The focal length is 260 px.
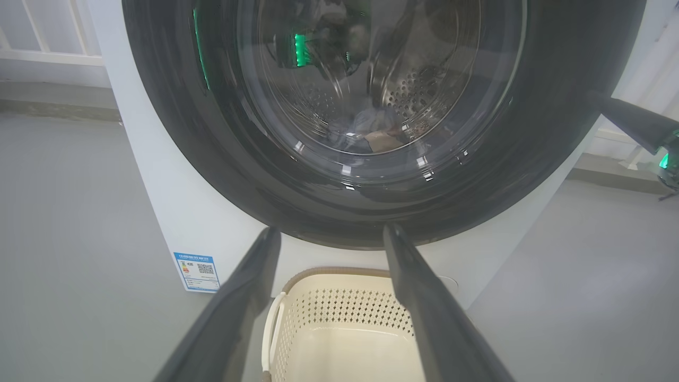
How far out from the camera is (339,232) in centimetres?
37.4

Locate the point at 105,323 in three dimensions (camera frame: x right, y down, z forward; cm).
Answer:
(-45.6, 22.7, 47.4)

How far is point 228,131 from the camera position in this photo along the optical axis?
29.8cm

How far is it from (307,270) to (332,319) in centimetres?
14.3

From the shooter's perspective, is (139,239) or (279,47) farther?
(139,239)

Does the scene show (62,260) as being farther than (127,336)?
Yes

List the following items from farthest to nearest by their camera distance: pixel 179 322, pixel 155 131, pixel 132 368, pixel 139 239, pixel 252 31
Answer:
1. pixel 139 239
2. pixel 179 322
3. pixel 132 368
4. pixel 155 131
5. pixel 252 31

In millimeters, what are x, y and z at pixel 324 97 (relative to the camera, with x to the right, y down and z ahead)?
(-20, -125, 300)

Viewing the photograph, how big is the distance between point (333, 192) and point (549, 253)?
833mm

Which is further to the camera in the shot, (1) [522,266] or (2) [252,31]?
(1) [522,266]

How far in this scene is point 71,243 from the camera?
0.606 m

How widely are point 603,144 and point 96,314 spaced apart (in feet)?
7.345

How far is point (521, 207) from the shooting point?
1.299 feet

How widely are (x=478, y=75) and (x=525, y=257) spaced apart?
71.8 cm

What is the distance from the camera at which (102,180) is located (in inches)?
31.71

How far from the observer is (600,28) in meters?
0.217

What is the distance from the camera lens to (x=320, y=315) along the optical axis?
0.518 meters

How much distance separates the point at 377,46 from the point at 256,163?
0.192 metres

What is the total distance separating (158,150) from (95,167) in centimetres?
78.1

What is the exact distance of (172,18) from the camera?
0.755ft

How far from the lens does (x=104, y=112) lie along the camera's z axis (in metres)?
0.983

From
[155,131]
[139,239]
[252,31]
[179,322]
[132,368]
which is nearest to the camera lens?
[252,31]

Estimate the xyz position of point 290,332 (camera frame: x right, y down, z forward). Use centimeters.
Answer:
(-9.4, 23.6, 47.6)
